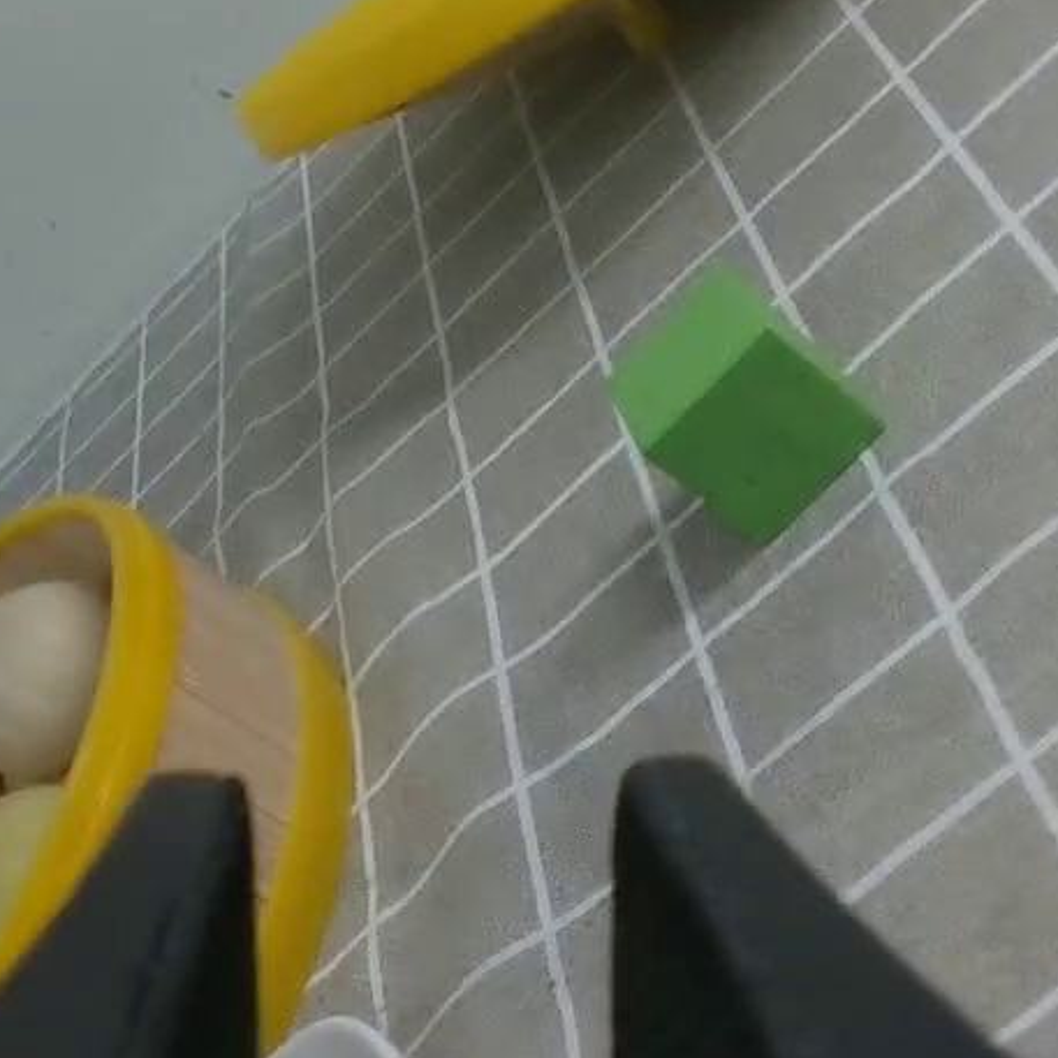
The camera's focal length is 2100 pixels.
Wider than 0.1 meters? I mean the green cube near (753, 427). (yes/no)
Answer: No
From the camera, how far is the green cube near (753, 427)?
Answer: 39.7 centimeters
